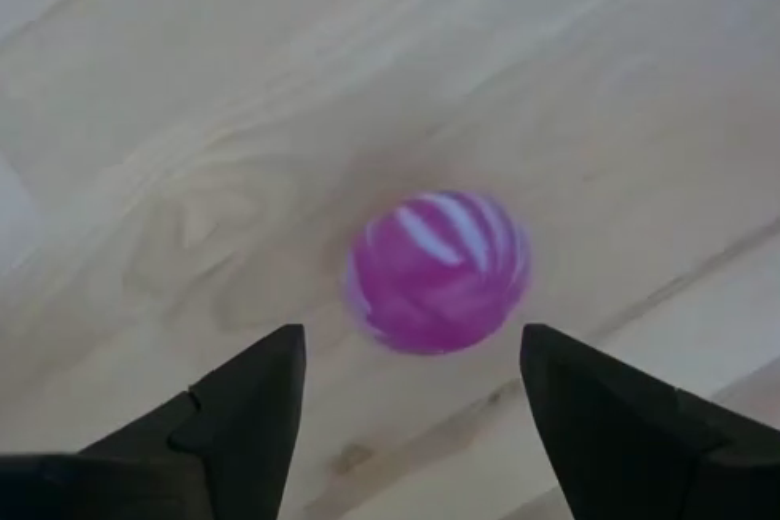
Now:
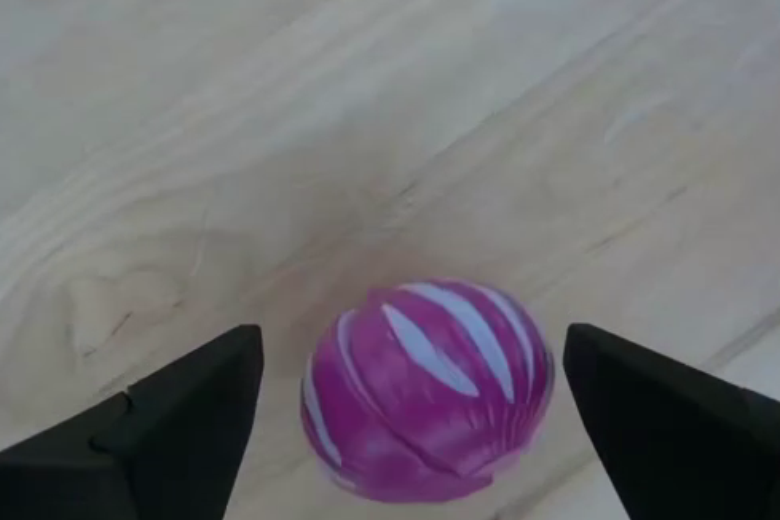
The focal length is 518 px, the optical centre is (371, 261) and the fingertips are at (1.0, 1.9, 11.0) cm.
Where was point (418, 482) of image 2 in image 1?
[428, 327]
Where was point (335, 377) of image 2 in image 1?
[367, 258]
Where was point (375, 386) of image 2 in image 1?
[394, 267]
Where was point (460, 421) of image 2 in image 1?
[453, 284]
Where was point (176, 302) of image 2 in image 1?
[256, 212]
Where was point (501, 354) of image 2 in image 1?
[481, 240]
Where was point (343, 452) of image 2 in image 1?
[372, 304]
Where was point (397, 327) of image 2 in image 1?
[409, 224]
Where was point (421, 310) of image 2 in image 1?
[426, 212]
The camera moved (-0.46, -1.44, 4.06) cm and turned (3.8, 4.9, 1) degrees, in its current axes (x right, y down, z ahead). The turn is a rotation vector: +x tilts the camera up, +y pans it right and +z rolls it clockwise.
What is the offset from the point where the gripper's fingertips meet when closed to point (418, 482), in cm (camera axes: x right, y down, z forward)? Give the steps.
Same point in image 1: (428, 327)
Lens distortion: small
Corrected for the turn = (428, 327) rotated by (-3.8, -4.9, -1) degrees = (385, 361)
Shift in y = 361 - 482 = -121 px
Pixels from centre = 361 - 261 = 100 px
Depth = (focal length * move down - pixels from centre * move ahead) / shift = (518 * (-1.44) - 100 * 4.06) / (-121) = (-745.92 - 406) / (-121) = -1151.92 / (-121) = 9.5 cm
Right of the camera = (x - centre x) * depth / focal length = (418 - 371) * 9.5 / 518 = 0.9 cm
Down from the camera = (y - centre y) * depth / focal length = (482 - 261) * 9.5 / 518 = 4.1 cm
Offset = (right, down, depth) - fingertips = (0.9, 4.1, 9.5) - (1.0, 1.9, 11.0) = (-0.1, 2.2, -1.5) cm
Would the fingertips close on that exact spot? maybe
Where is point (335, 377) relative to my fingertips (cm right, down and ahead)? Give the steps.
Same point in image 1: (367, 258)
Lens distortion: small
Corrected for the turn = (367, 258) rotated by (-3.8, -4.9, -1) degrees = (323, 293)
Shift in y = 293 - 377 = -84 px
Pixels from centre = 293 - 261 = 32 px
Depth = (focal length * move down - pixels from centre * move ahead) / shift = (518 * (-1.44) - 32 * 4.06) / (-84) = (-745.92 - 129.92) / (-84) = -875.84 / (-84) = 10.4 cm
Right of the camera = (x - centre x) * depth / focal length = (335 - 371) * 10.4 / 518 = -0.7 cm
Down from the camera = (y - centre y) * depth / focal length = (377 - 261) * 10.4 / 518 = 2.3 cm
Offset = (right, down, depth) - fingertips = (-0.7, 2.3, 10.4) - (1.0, 1.9, 11.0) = (-1.7, 0.4, -0.6) cm
Would the fingertips close on that exact spot? yes
